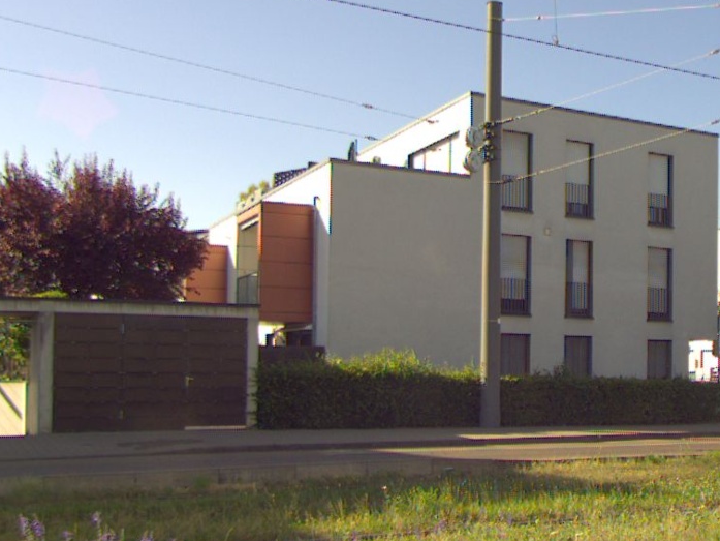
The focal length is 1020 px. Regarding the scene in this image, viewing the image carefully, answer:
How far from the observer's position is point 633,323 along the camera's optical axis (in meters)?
31.3

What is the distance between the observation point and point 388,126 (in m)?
34.8

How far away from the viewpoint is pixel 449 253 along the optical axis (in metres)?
28.8

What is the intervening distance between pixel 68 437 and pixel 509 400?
10728 mm

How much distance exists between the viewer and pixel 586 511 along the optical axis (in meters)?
9.47

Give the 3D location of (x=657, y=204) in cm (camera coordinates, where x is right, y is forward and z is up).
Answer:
(968, 3226, 211)

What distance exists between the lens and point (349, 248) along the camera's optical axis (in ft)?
90.5

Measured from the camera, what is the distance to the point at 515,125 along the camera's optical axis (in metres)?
30.1

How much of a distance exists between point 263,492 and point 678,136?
25219mm

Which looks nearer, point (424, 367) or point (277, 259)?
point (424, 367)

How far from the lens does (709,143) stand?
3303 centimetres

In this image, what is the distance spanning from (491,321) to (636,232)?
609 centimetres

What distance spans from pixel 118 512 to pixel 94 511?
0.46m

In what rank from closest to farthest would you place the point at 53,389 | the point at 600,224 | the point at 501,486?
1. the point at 501,486
2. the point at 53,389
3. the point at 600,224

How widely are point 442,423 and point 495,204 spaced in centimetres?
888

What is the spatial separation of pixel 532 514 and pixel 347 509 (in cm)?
176

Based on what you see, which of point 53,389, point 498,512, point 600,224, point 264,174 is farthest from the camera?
point 264,174

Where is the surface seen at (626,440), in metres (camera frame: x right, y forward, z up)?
(4.92, 18.15, -2.99)

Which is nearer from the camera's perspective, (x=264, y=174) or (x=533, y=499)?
(x=533, y=499)

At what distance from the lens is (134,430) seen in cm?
2000

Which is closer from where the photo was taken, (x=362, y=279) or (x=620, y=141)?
(x=362, y=279)

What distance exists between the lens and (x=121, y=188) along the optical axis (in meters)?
30.8

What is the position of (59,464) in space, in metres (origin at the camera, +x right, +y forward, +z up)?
(-3.96, 14.26, -2.52)
